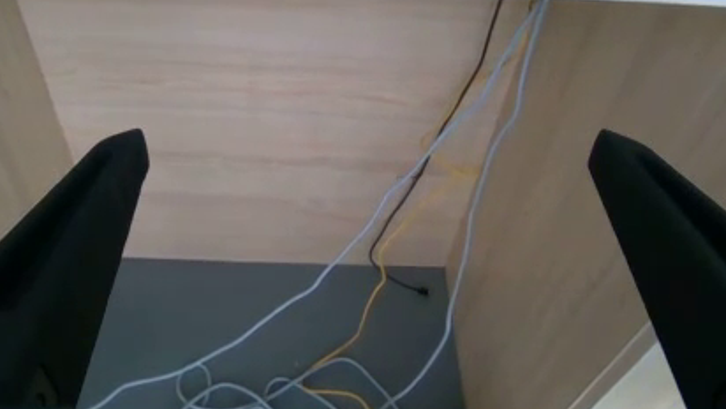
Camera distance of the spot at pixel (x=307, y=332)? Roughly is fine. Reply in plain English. The estimated depth of the spot at pixel (x=307, y=332) from the camera is 119 cm.
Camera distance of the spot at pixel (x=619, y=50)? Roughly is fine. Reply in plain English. The estimated depth of the spot at pixel (x=619, y=50) from the camera is 65 cm.
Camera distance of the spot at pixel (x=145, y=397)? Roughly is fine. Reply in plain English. The estimated depth of the spot at pixel (x=145, y=397) from the camera is 109 cm.
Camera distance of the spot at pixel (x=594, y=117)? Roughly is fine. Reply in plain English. The estimated depth of the spot at pixel (x=594, y=117) from the camera is 70 cm.
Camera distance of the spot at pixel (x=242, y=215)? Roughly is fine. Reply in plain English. The estimated depth of the spot at pixel (x=242, y=215) from the camera is 118 cm.
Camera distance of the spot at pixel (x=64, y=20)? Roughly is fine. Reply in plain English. The estimated depth of the spot at pixel (x=64, y=20) from the camera is 83 cm.
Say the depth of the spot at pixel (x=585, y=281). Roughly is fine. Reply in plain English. The spot at pixel (x=585, y=281) lies at roughly 72 cm from the camera.
